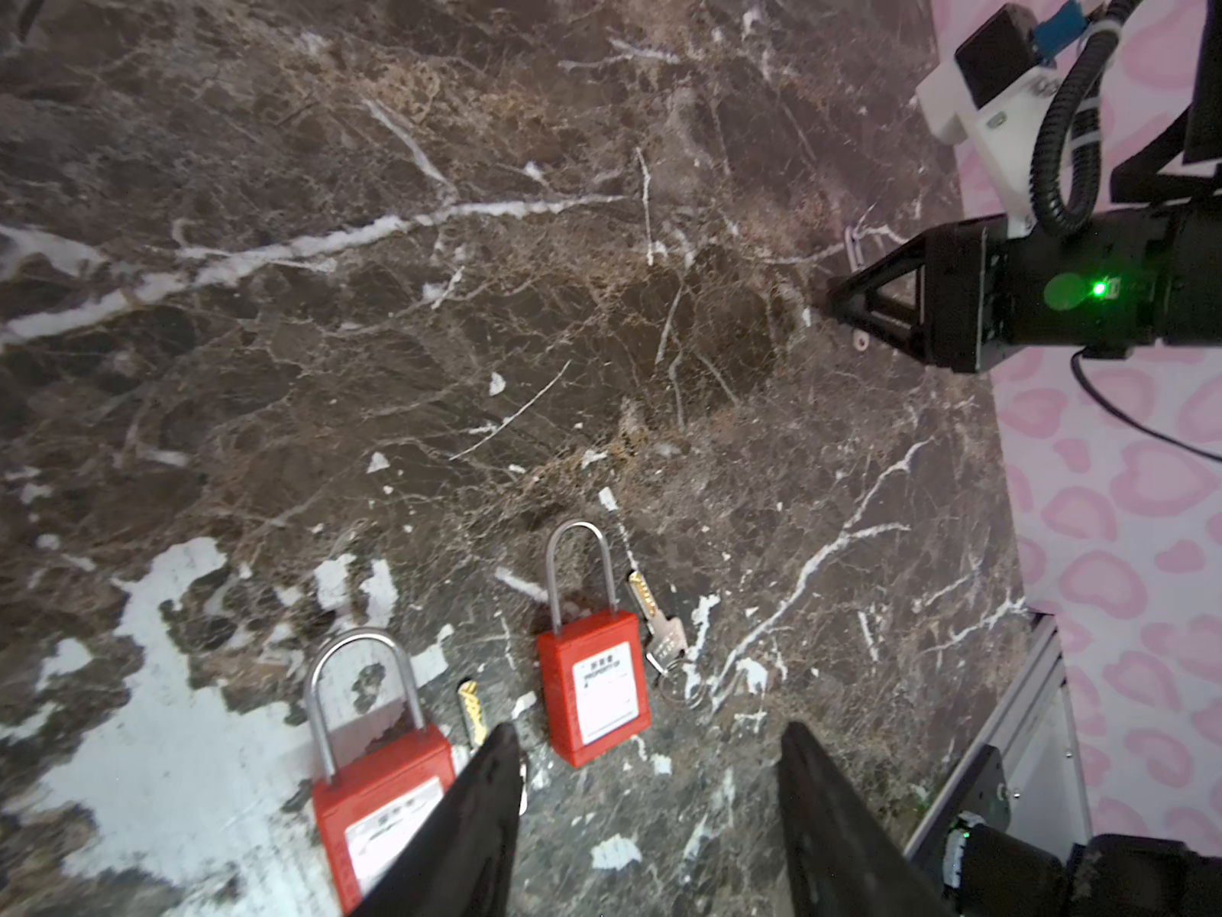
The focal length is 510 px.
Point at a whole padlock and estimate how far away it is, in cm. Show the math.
Pixel: (592, 666)
Edges: (537, 649), (639, 635)
Apparent size = √((639 - 537)² + (649 - 635)²) = 103 px
Actual size ≈ 4.2 cm
Depth = focal length · actual size / apparent size = 510 · 4.2 / 103 = 20.8 cm
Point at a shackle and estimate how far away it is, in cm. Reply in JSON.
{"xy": [357, 635], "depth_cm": 16.2}
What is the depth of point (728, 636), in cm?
27.6
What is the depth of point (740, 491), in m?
0.288
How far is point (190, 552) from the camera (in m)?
0.149
